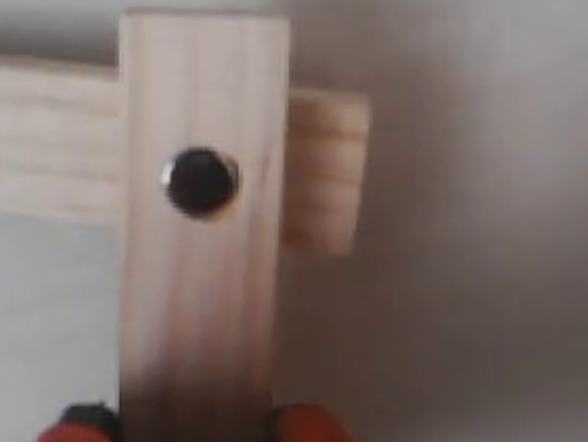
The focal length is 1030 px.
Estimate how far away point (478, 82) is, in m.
0.131
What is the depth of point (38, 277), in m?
0.140
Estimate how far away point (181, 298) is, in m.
0.106
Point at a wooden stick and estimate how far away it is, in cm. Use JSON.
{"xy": [208, 78], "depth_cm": 10.0}
